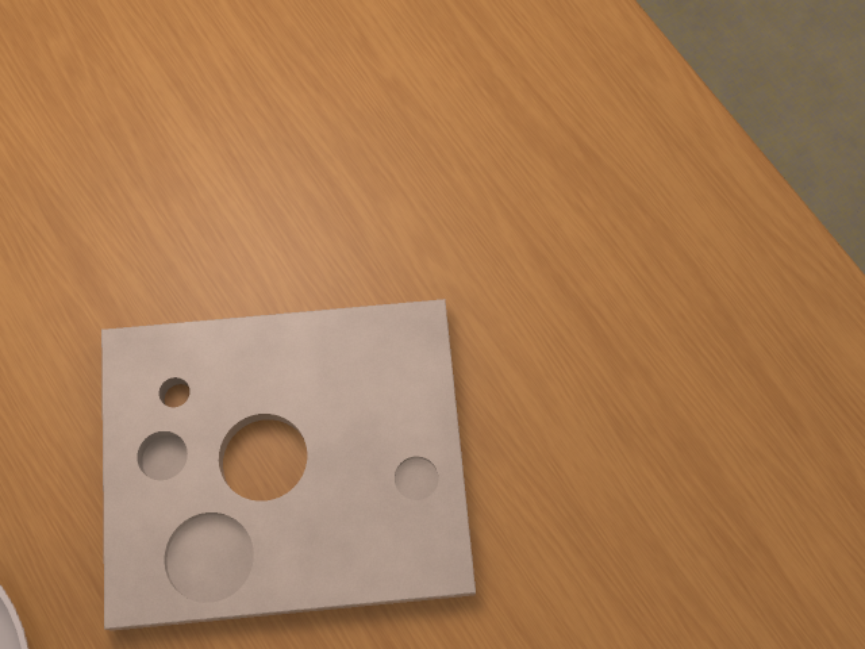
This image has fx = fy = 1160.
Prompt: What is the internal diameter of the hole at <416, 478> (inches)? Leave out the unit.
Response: 1

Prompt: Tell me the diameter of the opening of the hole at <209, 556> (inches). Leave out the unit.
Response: 2

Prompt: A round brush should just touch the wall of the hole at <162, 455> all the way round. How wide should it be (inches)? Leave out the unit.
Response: 1

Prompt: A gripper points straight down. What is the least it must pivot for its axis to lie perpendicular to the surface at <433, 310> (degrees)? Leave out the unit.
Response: 0

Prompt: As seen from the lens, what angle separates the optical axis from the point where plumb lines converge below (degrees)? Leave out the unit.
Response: 18

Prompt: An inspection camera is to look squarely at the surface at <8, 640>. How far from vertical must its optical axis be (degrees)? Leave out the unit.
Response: 33

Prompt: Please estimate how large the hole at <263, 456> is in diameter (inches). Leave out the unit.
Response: 2

